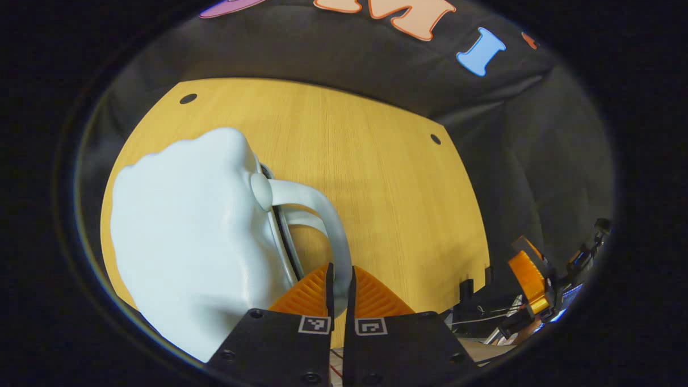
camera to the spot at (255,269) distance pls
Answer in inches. 4.5 inches from the camera.
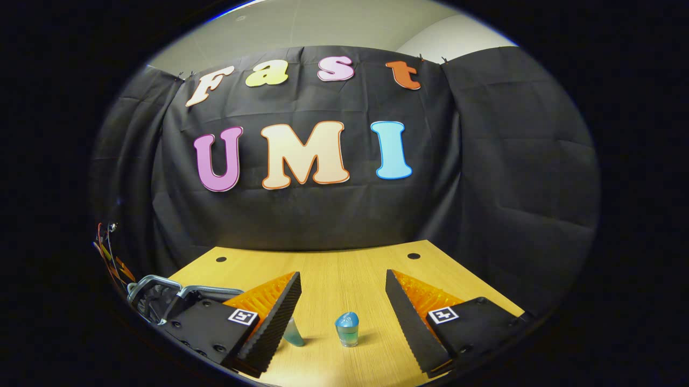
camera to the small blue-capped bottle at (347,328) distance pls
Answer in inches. 8.8 inches from the camera.
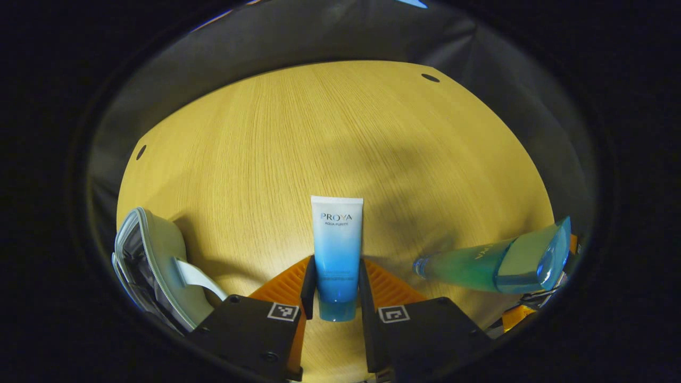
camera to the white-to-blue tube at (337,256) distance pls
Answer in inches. 4.6 inches from the camera.
